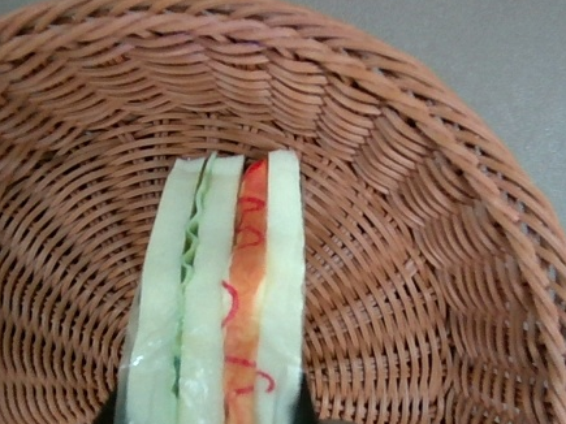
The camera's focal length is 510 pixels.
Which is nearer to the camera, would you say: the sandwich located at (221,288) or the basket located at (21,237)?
sandwich
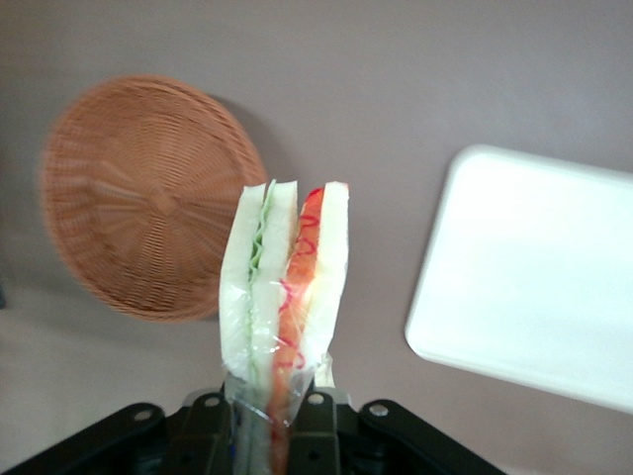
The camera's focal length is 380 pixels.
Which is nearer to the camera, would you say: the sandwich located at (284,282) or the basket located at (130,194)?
sandwich
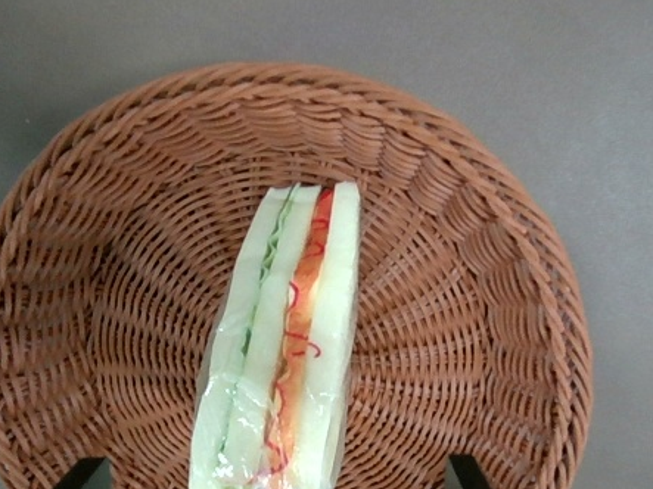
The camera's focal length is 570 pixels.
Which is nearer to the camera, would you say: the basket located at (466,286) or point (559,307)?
point (559,307)
